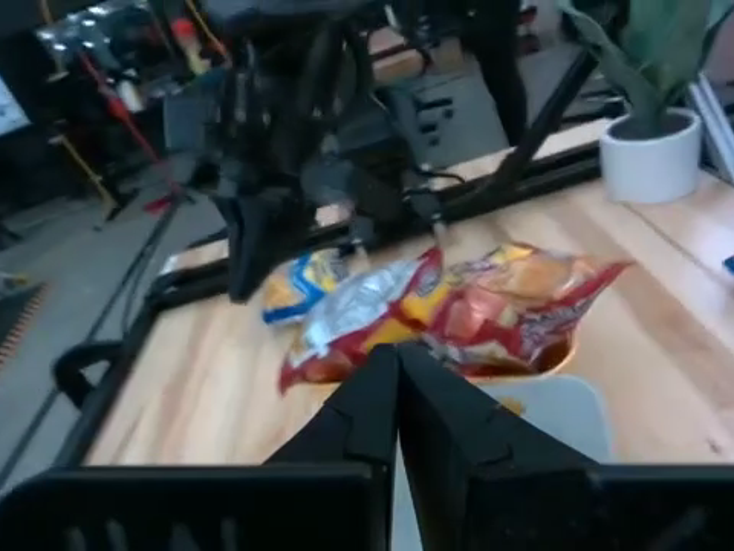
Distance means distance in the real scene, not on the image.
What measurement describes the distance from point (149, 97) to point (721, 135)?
4.448m

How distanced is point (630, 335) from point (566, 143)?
406 mm

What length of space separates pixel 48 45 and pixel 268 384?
4815 millimetres

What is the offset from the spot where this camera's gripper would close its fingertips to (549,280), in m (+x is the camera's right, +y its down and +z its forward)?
(0.113, -0.017, 0.218)

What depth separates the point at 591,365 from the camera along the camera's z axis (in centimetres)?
41.7

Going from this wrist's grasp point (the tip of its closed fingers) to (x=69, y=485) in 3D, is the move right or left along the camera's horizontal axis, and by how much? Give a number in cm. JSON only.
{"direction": "left", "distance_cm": 2.7}

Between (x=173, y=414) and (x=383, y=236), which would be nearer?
(x=173, y=414)

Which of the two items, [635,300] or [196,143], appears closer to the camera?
[196,143]

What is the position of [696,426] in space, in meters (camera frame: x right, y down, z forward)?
(0.226, 0.104, 0.346)

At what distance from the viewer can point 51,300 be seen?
11.143 feet

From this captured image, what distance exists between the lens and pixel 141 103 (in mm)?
4147

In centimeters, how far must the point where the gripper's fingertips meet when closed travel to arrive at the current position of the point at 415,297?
23.5

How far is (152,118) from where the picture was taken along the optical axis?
427.4 centimetres

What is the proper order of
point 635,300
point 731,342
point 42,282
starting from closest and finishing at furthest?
point 731,342 < point 635,300 < point 42,282

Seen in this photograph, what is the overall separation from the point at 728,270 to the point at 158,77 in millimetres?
4591

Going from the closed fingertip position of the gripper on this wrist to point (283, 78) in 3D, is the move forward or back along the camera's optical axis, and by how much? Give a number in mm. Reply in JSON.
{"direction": "forward", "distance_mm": 198}

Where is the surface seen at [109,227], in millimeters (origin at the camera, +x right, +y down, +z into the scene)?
(-2326, -434, 4353)

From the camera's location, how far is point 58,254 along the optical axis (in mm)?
4178

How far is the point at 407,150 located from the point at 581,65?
0.735 ft

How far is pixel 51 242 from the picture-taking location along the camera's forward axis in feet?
14.873

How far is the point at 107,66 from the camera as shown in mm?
4130

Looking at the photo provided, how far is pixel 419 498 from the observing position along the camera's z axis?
83mm

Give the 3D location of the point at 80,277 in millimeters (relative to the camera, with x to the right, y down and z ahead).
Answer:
(-2138, 17, 3581)

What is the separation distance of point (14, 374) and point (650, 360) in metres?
3.195

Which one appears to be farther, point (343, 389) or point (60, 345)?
point (60, 345)

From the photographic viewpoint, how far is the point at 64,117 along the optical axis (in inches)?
168.86

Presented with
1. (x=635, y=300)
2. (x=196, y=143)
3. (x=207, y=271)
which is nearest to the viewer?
(x=196, y=143)
